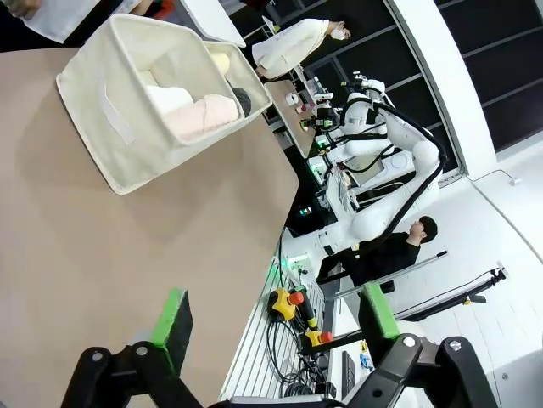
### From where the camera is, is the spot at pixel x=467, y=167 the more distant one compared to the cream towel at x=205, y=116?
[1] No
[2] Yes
2

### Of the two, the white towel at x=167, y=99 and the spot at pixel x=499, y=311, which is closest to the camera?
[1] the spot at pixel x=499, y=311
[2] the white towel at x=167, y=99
2

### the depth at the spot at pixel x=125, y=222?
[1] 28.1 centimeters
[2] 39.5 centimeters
2

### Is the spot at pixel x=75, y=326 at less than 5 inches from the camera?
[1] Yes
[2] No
2

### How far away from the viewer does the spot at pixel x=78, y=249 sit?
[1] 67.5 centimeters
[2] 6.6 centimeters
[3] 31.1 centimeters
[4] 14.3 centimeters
3

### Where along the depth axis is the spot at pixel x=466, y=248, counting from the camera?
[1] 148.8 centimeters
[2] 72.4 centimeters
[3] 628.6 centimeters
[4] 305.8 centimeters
4

